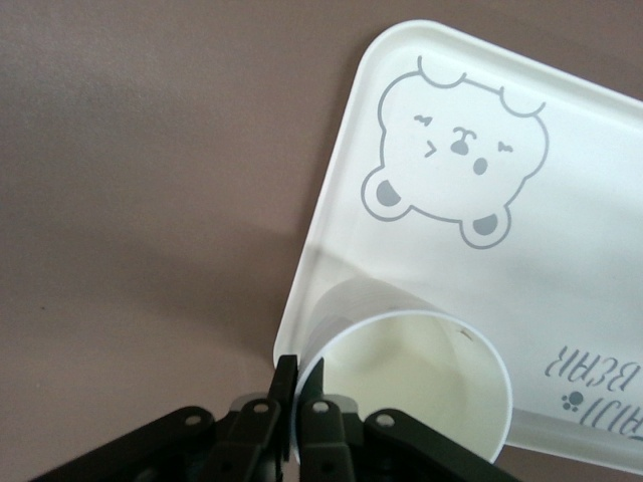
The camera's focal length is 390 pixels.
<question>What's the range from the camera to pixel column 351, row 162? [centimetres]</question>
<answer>Approximately 21.6 centimeters</answer>
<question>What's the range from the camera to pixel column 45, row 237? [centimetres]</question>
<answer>Approximately 21.3 centimeters</answer>
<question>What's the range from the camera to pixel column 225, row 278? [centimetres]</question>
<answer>Approximately 22.7 centimeters</answer>
